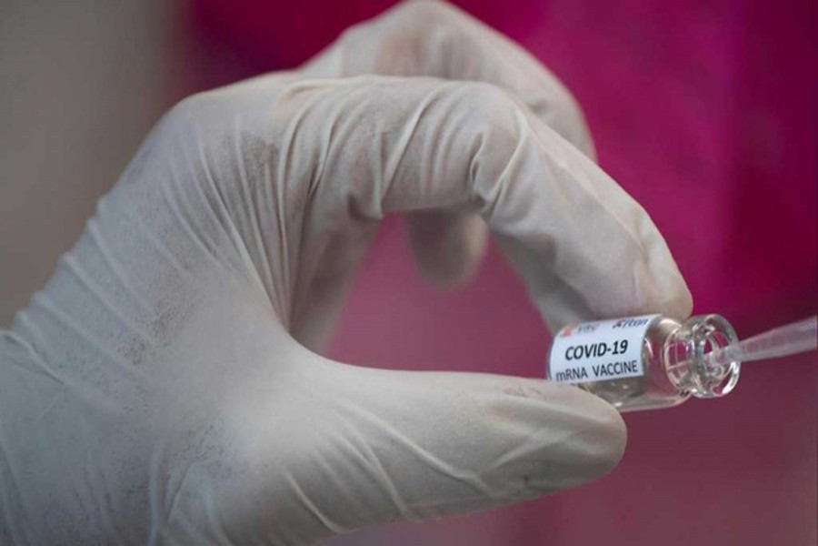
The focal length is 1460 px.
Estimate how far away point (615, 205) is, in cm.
27.6
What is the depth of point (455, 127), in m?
0.28
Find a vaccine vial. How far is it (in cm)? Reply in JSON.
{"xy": [645, 360], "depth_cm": 25.7}
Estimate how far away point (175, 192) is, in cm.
27.2
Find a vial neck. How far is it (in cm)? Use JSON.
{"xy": [697, 358], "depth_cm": 26.1}
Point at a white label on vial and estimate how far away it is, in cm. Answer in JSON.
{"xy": [599, 350], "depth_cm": 26.1}
